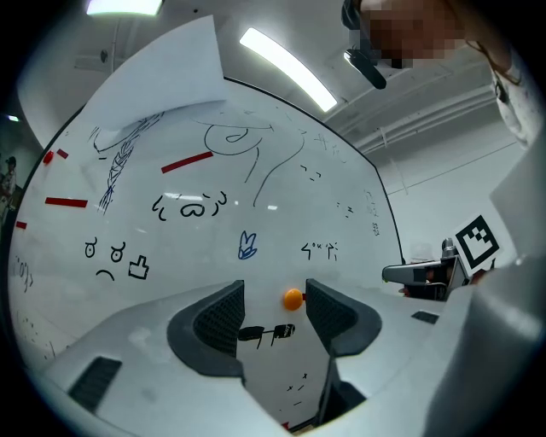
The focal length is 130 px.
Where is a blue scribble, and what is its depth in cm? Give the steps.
Pixel: (247, 251)
Opposite edges: (246, 258), (249, 235)
Span in the image = √((249 - 246)² + (258 - 235)²) = 23 px
Actual span ≈ 3.0 cm
Depth = focal length · actual span / span in the image = 130 · 3.0 / 23 = 17.0 cm
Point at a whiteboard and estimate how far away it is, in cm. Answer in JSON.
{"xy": [241, 187], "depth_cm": 18.8}
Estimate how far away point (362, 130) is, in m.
1.810
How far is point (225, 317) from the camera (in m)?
0.078
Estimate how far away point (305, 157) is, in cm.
29.3
